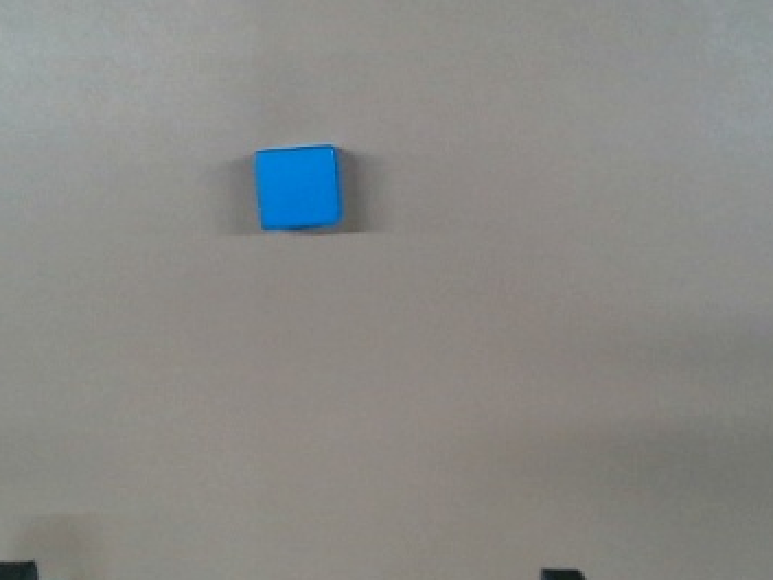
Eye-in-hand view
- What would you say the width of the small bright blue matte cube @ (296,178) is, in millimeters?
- Roughly 50 millimeters.
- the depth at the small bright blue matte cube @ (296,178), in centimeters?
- Close to 52.4 centimeters.
